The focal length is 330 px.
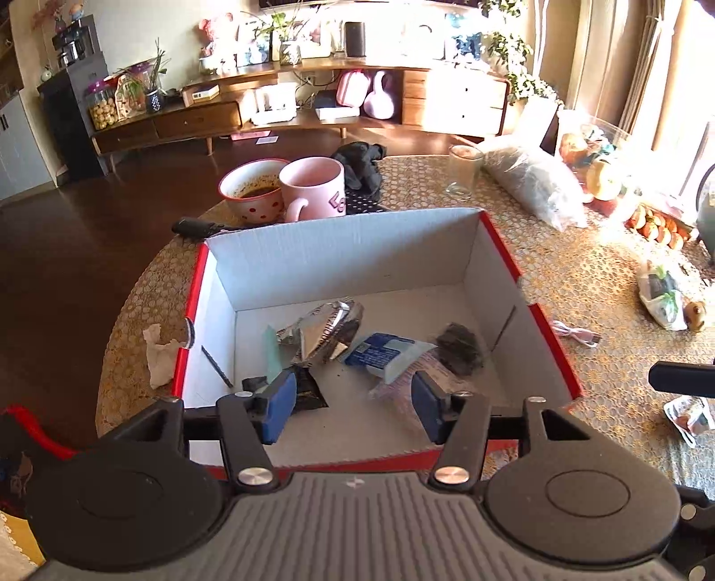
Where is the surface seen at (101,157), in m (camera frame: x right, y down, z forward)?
(-1.742, -0.964, 1.661)

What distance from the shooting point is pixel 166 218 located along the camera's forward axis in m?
1.395

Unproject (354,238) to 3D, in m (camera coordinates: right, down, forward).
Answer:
(0.000, -0.057, 0.321)

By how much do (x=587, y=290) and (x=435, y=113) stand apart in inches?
53.83

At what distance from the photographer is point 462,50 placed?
4.483ft

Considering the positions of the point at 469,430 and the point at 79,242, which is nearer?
the point at 469,430

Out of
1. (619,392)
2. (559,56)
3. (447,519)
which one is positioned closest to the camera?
(447,519)

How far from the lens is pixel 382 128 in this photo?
1.539 metres

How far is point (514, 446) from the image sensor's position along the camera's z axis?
0.261 meters

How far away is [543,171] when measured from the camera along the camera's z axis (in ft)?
1.434

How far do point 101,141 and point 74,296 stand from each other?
119.9 centimetres

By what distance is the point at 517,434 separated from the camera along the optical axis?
8.1cm

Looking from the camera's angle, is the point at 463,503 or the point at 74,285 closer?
the point at 463,503

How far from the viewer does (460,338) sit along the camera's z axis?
0.310 meters

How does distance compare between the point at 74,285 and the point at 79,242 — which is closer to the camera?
the point at 74,285

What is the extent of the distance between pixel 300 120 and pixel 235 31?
718 millimetres

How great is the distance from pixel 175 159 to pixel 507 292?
215.0 cm

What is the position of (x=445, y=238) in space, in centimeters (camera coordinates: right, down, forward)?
(9.2, -6.0, 33.0)

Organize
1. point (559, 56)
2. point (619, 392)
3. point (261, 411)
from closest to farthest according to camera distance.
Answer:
point (261, 411), point (619, 392), point (559, 56)

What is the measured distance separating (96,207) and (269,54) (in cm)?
136.2

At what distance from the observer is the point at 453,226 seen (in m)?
0.319

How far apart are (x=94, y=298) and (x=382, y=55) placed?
71.46 inches

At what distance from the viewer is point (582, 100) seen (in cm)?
118.2
